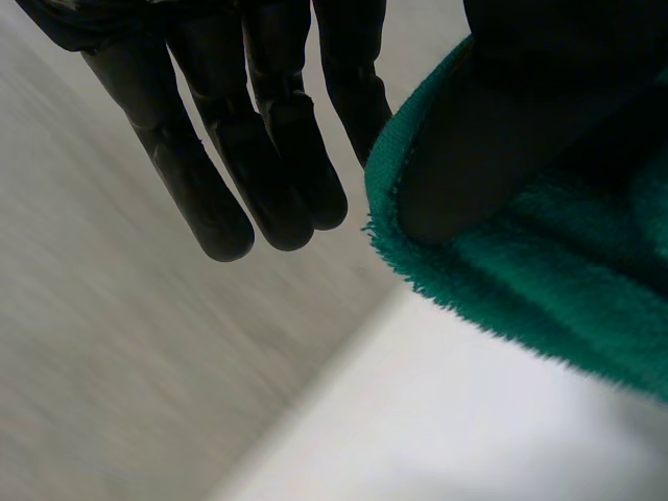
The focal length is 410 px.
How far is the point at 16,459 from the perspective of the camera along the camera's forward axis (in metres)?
0.420

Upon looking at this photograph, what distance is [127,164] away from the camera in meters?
0.528

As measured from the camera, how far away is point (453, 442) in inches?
12.10

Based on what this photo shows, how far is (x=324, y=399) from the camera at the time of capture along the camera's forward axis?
50.7 centimetres

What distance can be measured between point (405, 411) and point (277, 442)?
8.01 inches

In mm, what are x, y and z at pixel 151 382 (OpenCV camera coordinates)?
(-221, 155, 491)

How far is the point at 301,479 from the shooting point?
39.1 cm

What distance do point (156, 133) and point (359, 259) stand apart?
55.1 centimetres

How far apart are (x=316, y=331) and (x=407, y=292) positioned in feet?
0.483

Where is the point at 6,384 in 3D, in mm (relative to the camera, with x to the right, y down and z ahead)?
(-346, 138, 428)

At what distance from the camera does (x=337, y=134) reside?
0.693 meters

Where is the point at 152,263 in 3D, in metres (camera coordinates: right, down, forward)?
(-0.231, 0.012, 0.518)

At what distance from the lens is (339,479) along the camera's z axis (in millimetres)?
352

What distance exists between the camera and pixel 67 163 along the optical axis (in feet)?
1.629

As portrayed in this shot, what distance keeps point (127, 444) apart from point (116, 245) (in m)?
0.234

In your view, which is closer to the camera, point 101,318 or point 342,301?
point 101,318

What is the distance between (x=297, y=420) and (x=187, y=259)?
0.250 meters

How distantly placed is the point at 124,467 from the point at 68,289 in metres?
0.213

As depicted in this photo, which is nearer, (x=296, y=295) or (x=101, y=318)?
(x=101, y=318)

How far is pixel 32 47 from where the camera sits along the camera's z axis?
1.660 feet
